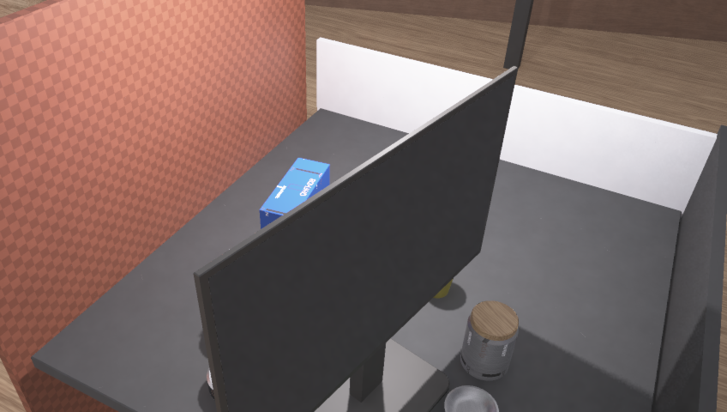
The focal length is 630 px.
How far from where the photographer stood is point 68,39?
1.006 meters

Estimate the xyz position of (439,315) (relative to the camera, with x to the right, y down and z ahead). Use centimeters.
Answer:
(14.1, 20.3, 117.5)

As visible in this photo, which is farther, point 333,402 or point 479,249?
point 479,249

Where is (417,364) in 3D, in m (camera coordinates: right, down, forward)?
(0.092, 0.268, 1.071)

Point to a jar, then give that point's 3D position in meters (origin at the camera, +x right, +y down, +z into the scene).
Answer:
[489, 340], at (0.201, 0.213, 1.002)

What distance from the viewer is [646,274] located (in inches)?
50.66

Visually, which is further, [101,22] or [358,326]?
[101,22]

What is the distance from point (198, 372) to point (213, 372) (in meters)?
0.452

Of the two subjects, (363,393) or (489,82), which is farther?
(363,393)

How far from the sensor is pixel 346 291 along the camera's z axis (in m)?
0.781

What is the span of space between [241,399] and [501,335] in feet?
1.515

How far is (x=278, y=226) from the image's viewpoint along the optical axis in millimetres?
610

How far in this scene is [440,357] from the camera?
109.7 cm

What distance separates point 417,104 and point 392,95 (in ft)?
0.241

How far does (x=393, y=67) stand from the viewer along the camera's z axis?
1599mm

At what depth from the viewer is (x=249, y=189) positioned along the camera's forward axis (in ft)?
4.794

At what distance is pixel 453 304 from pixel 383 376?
22.5cm

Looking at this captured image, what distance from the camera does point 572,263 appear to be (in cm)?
130.2
